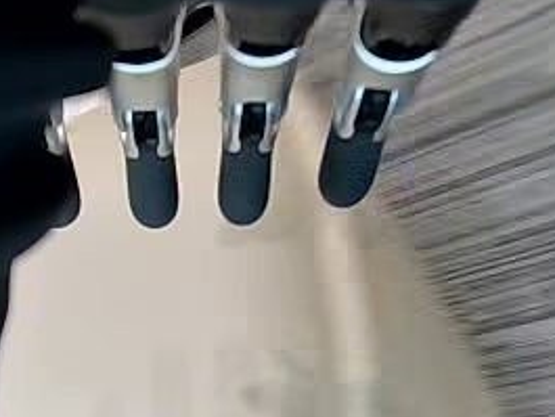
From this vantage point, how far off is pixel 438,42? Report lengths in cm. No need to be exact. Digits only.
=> 13
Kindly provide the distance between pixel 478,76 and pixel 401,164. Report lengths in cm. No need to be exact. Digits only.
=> 11
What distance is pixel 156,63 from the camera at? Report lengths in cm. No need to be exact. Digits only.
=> 12
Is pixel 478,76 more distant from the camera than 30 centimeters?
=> yes
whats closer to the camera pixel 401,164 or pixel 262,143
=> pixel 262,143
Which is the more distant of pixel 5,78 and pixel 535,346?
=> pixel 535,346
